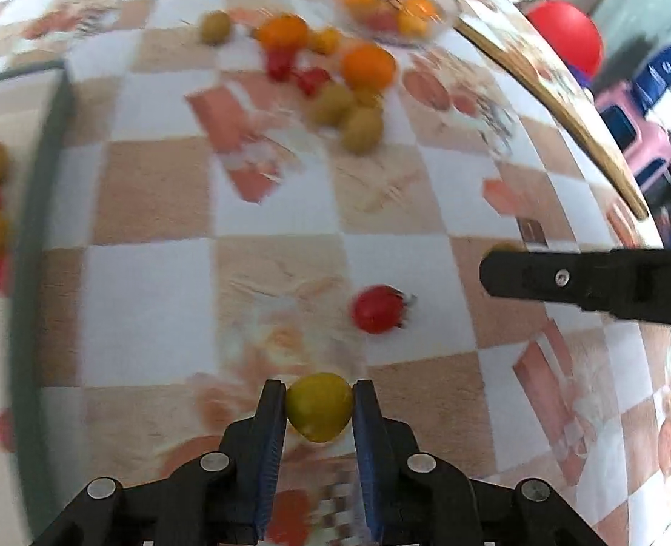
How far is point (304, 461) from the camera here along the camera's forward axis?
13.9cm

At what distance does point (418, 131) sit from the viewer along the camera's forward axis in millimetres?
236

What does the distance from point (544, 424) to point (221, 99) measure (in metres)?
0.27

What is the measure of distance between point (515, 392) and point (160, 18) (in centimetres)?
36.6

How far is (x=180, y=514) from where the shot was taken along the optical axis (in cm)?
5.6

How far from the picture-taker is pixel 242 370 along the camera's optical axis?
147 mm

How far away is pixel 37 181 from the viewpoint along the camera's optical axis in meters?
0.13

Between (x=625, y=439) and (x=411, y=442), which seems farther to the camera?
(x=625, y=439)

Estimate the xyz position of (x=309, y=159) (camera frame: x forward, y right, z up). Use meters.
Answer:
(0.201, -0.014, 0.063)

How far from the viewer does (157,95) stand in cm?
19.5

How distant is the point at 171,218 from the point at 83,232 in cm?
4.6

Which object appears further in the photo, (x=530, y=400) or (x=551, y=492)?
(x=530, y=400)

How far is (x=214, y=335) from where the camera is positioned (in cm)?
15.0

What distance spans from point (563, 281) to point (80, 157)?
233mm

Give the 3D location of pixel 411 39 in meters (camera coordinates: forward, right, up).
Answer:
(0.267, 0.066, 0.198)

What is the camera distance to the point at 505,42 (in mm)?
366

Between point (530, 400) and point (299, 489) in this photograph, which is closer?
point (299, 489)

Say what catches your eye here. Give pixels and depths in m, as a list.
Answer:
- small yellow tomato [319,406]: 0.108 m
- red cherry tomato [378,309]: 0.158 m
